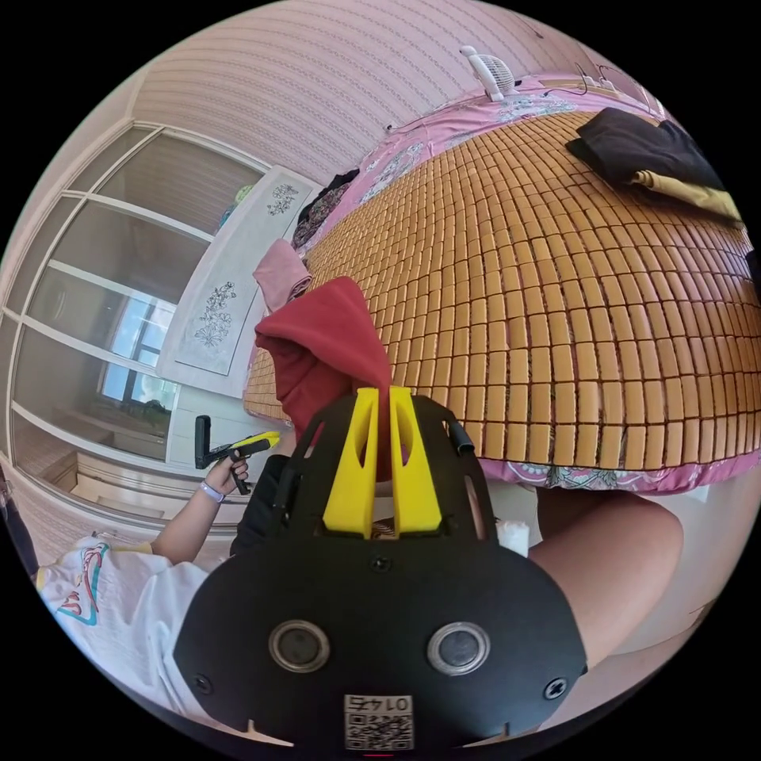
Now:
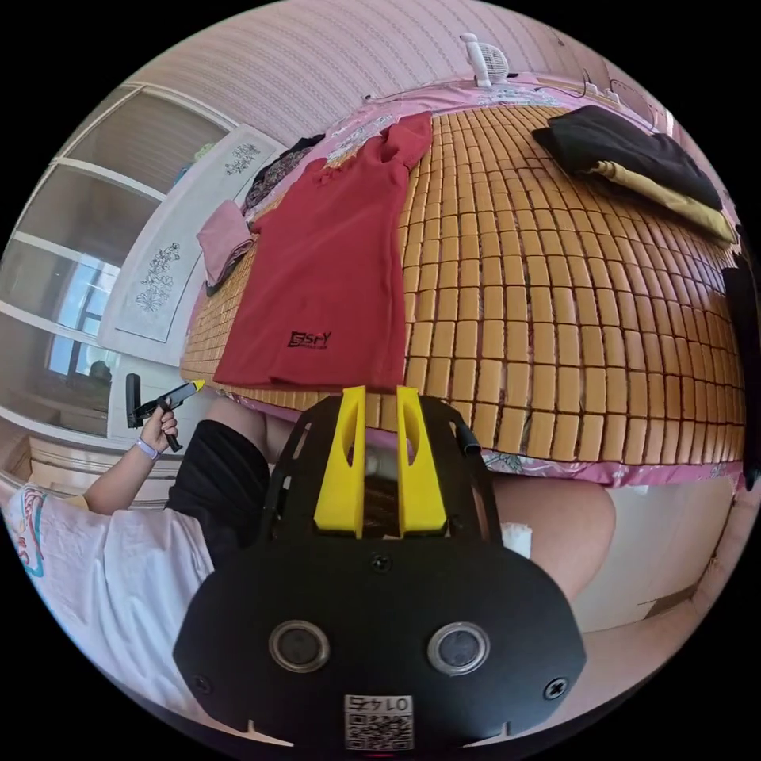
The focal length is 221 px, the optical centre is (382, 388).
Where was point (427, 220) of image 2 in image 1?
[499, 248]
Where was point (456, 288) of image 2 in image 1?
[543, 314]
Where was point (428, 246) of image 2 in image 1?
[505, 274]
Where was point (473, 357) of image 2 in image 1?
[570, 380]
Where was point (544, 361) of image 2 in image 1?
[630, 378]
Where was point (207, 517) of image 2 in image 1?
hidden
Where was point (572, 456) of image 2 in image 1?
[660, 465]
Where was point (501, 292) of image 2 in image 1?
[585, 315]
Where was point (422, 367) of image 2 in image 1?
[522, 394]
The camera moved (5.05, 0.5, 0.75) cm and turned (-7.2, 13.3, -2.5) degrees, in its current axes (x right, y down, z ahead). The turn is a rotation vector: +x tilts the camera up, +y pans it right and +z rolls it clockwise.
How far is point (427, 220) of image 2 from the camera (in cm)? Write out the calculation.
In image 1: (499, 248)
Lens distortion: too large to triangulate
Depth ≈ 23.8 cm
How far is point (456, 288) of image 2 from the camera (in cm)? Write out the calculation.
In image 1: (543, 314)
Lens distortion: too large to triangulate
Depth ≈ 20.5 cm
